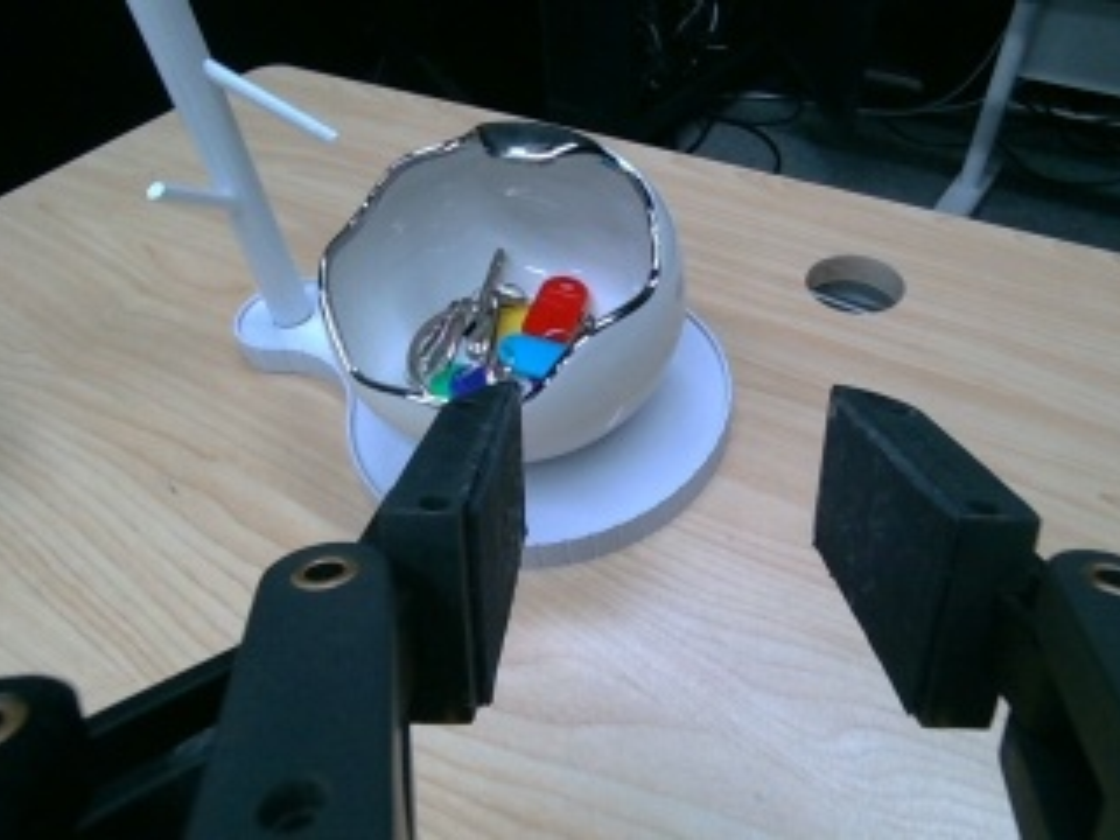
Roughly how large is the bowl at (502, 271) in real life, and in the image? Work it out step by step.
Physical size ~ 12.6 cm
Edges: (404, 431), (615, 155)
Apparent size = sqrt((615 - 404)**2 + (431 - 155)**2) = 347 px
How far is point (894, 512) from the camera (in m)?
0.084
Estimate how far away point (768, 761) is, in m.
0.237
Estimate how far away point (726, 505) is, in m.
0.303
